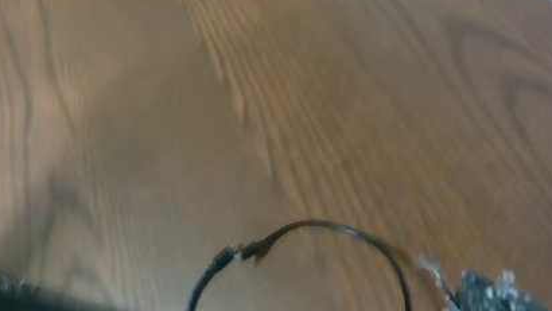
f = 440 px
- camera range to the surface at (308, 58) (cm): 50
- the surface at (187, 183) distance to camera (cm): 44
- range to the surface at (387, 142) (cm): 44
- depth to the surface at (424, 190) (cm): 41
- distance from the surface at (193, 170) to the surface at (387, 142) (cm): 19
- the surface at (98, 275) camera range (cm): 41
